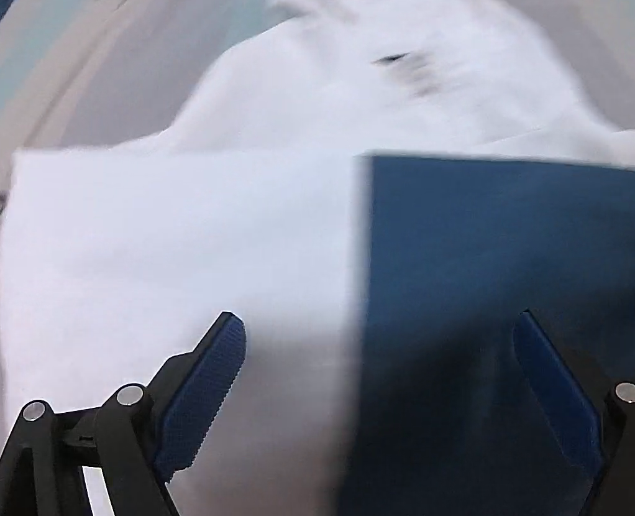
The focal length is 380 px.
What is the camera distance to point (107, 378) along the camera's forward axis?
15.1 centimetres

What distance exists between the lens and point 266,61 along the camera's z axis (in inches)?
8.89

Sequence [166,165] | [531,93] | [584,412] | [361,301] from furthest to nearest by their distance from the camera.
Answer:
[531,93], [166,165], [361,301], [584,412]

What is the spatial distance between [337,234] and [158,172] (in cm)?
11.0

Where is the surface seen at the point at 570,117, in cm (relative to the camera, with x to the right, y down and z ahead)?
(17.6, -9.7, 21.2)

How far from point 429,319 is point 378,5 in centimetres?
34.7

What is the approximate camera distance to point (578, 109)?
0.215 metres

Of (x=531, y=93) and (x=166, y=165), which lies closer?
(x=166, y=165)

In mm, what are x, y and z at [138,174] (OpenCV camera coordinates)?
(-102, -44, 194)

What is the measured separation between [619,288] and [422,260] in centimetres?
8.8

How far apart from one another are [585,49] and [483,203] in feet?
1.084

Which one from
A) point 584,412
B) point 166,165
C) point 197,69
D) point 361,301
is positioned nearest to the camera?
point 584,412

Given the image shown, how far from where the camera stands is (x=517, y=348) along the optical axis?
10.5cm

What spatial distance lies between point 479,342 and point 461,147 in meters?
0.136

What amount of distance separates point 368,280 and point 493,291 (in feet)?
0.156

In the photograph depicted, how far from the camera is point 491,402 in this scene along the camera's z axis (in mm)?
118

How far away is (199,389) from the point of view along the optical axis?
9.1 cm

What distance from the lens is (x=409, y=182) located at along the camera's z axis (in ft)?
0.527

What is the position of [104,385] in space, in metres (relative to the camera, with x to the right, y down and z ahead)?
(-0.100, 0.060, 0.150)

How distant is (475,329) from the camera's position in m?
0.127

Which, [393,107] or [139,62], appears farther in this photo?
[139,62]

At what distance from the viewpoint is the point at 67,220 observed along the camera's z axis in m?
0.179

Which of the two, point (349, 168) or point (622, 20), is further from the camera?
point (622, 20)
